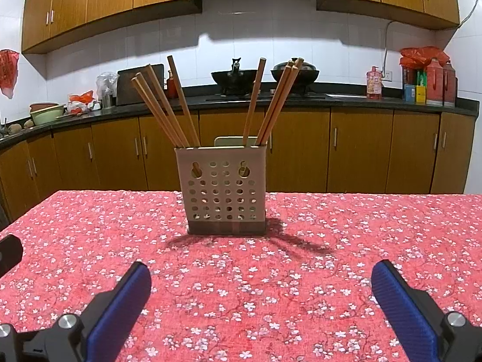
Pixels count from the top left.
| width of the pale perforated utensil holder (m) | 0.129 |
